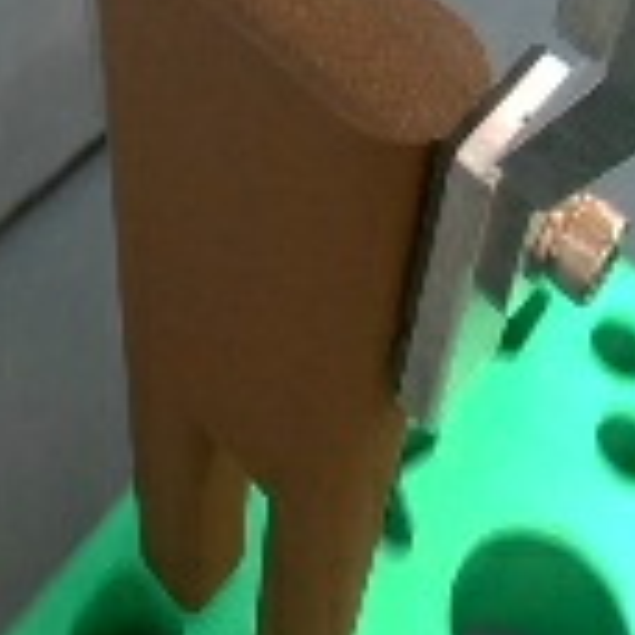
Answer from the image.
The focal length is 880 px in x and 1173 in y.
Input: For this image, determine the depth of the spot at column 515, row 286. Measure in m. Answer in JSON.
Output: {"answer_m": 0.119}
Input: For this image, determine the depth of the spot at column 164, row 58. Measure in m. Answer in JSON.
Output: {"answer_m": 0.135}
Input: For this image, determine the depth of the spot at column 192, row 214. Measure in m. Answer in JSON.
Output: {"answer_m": 0.148}
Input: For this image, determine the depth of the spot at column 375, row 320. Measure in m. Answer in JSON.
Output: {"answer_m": 0.132}
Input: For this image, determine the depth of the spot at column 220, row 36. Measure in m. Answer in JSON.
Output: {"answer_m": 0.124}
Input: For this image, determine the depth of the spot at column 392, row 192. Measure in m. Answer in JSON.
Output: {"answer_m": 0.116}
